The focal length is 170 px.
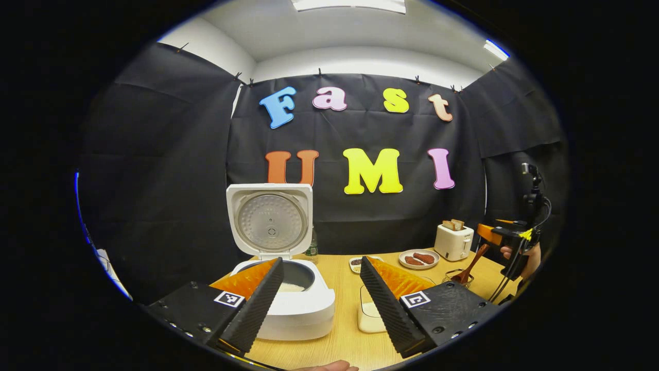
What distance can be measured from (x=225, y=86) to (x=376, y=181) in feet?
4.176

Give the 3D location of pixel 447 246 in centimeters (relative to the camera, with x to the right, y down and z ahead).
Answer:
(55.3, 30.9, 57.7)

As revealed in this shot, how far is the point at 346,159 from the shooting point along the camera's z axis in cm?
94.5

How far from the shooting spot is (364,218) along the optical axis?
923mm

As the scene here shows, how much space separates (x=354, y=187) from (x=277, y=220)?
1.900 feet

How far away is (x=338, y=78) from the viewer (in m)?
0.945

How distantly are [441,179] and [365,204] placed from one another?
1.728 feet

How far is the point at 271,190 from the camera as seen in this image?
1.403ft

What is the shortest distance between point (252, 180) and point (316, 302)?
0.889 m

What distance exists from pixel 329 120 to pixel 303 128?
172mm

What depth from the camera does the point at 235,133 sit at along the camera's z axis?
93.8 cm

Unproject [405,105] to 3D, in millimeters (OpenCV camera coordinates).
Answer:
(521, -634, 893)

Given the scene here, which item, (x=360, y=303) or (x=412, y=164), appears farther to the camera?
(x=412, y=164)

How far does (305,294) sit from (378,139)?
3.129ft

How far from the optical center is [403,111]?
2.947ft

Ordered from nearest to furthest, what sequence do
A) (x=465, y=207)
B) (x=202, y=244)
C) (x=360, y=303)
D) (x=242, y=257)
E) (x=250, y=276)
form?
1. (x=250, y=276)
2. (x=360, y=303)
3. (x=202, y=244)
4. (x=465, y=207)
5. (x=242, y=257)

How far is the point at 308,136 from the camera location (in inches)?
38.03

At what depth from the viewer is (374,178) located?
0.934 meters

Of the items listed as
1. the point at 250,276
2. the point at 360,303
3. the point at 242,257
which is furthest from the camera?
the point at 242,257

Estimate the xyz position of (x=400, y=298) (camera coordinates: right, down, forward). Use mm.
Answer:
(40, 70, 65)

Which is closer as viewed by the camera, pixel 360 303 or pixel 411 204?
pixel 360 303

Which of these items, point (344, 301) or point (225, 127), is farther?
point (225, 127)

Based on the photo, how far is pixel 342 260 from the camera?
710 millimetres
